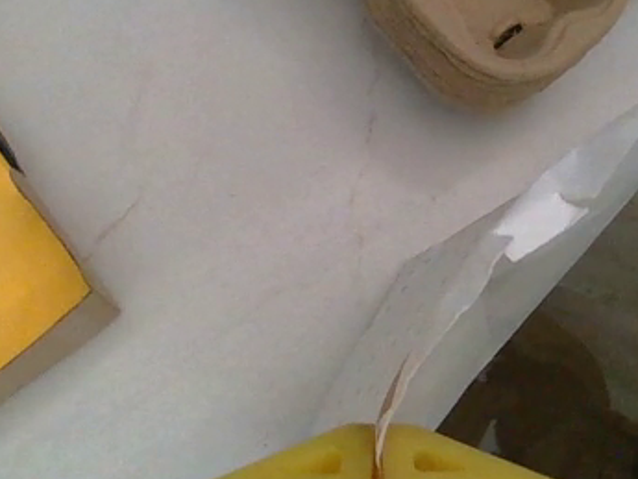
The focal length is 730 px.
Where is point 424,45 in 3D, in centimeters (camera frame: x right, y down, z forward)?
(4.6, -8.5, 31.1)

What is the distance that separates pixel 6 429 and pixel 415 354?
0.27 m

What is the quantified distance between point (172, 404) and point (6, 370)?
0.251 feet

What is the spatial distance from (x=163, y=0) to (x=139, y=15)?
1.5cm

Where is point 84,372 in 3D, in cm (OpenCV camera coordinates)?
(-10.2, 5.7, 32.7)

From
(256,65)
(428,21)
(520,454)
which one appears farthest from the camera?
(256,65)

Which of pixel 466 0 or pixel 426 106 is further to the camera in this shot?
pixel 426 106

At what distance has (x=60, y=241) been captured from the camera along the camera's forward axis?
11.47 inches

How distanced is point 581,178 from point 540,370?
244mm

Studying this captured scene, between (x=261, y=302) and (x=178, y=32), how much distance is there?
14.5 centimetres

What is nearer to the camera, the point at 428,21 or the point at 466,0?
the point at 428,21

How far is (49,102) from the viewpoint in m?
0.35

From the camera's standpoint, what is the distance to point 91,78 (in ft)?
1.18

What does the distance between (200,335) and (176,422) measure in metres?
0.04

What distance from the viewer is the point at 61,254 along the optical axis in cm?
31.5

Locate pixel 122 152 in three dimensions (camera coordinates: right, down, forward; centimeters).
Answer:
(-9.3, -4.2, 35.3)

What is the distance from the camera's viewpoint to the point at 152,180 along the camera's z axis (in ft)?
1.15

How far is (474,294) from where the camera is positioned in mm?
100

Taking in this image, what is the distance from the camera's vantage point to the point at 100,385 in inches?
12.87

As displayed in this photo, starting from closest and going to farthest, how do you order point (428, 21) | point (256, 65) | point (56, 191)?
point (428, 21) < point (56, 191) < point (256, 65)

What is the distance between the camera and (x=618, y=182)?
0.10 m

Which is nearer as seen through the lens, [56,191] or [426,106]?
[56,191]

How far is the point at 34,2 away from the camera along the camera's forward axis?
1.199ft
